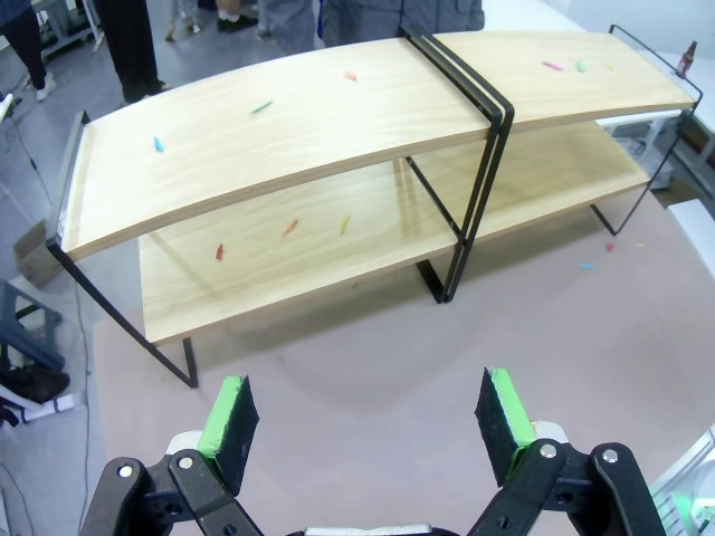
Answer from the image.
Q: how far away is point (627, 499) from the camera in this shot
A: 2.5 in
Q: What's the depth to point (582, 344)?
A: 23.0 in
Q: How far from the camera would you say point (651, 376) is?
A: 21.6 in
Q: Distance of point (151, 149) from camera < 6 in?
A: No
